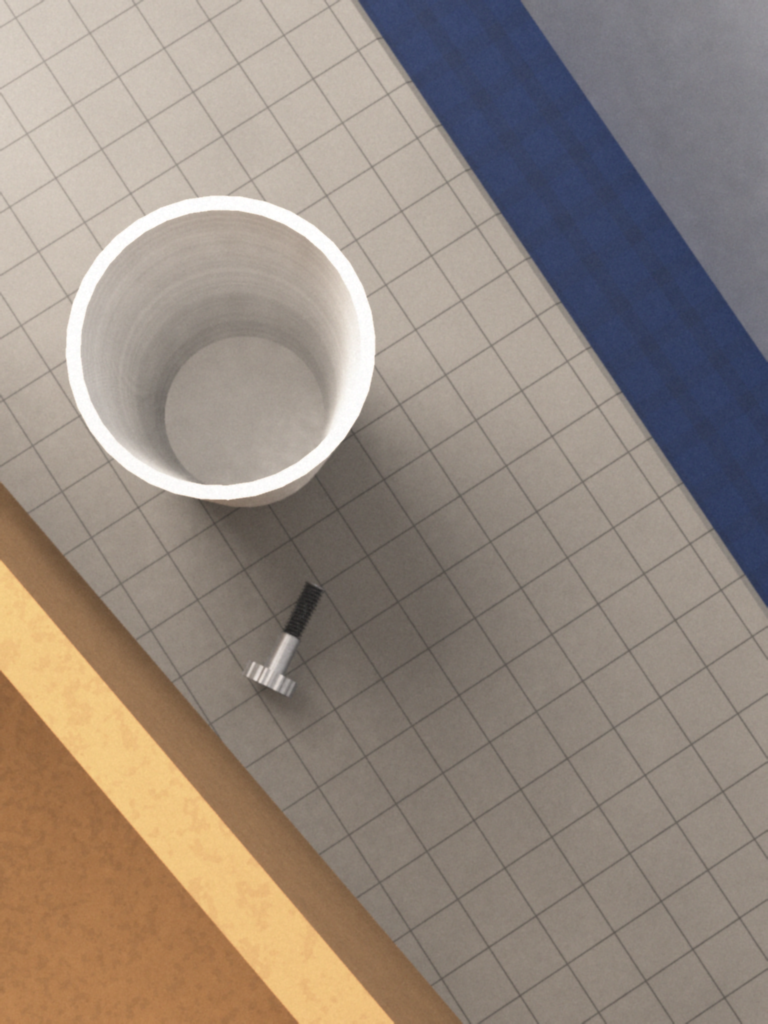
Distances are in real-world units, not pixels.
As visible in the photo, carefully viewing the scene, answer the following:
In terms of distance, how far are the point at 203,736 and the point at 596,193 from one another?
0.79 m

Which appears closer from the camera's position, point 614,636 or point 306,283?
point 306,283

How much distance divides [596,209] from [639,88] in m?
0.11

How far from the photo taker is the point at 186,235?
0.51m

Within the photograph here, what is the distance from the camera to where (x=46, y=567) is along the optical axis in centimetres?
47.1

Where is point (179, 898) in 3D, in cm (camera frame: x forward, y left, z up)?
(57.4, 5.3, -10.0)

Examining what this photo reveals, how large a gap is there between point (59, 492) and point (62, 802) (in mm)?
82

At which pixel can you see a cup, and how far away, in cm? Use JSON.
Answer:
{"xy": [221, 350], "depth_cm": 59.1}

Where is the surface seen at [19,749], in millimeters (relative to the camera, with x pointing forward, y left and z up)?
(579, 95, -62)

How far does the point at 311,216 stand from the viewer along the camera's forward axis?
0.60 m

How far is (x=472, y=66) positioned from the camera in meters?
1.27

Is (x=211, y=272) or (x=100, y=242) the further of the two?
(x=100, y=242)

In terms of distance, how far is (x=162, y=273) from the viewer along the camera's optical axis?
528 millimetres

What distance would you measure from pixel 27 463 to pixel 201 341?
0.06m

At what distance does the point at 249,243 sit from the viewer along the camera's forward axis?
20.52 inches

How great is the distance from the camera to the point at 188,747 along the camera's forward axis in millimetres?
432

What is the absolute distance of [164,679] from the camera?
559 mm

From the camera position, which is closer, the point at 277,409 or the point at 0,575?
the point at 0,575
